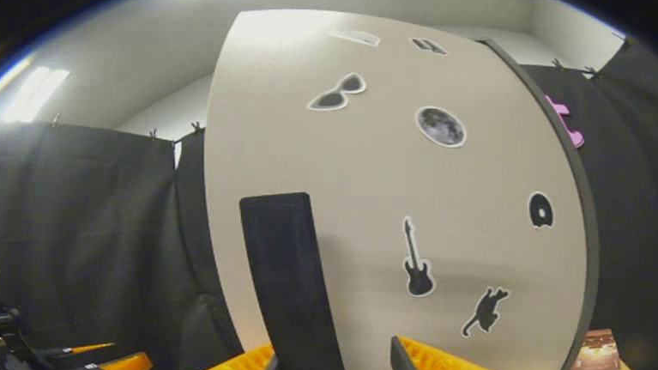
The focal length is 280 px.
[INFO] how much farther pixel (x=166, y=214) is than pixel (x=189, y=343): 286 millimeters
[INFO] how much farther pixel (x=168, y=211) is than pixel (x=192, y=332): 278 millimeters
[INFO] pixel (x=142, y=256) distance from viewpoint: 1039 millimeters
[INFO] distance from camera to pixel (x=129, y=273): 980 millimeters
